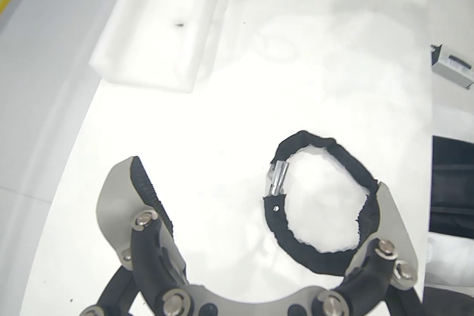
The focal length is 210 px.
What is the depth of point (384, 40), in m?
0.396
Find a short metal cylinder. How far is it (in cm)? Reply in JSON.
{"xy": [279, 180], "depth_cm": 29.5}
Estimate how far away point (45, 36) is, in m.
1.105
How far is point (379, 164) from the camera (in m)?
0.340
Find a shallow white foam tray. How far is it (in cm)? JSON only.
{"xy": [154, 25], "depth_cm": 37.2}
